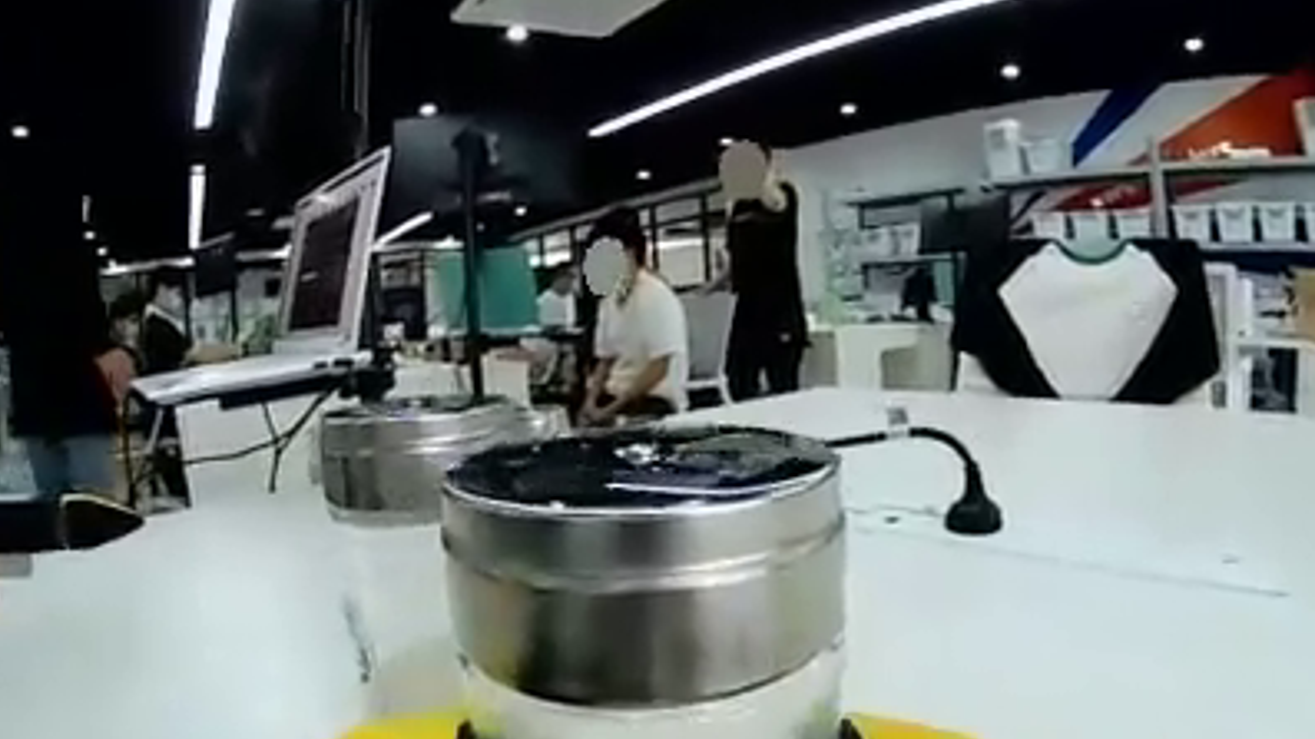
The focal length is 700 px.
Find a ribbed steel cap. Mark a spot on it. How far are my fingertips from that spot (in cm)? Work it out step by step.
Where the fingertips would meet: pixel (719, 689), depth: about 12.8 cm
Ribbed steel cap: pixel (654, 565), depth: about 7.2 cm
Ahead = object depth - fingertip depth = 7.2 - 12.8 = -5.6 cm
Right of the fingertips: about -1.2 cm
Down from the fingertips: about -3.9 cm
Total distance = sqrt(ahead^2 + right^2 + down^2) = sqrt((-5.6)^2 + (-1.2)^2 + (-3.9)^2) = 6.9 cm
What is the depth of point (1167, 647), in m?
0.218
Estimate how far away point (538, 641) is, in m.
0.075
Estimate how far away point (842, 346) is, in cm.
339.6
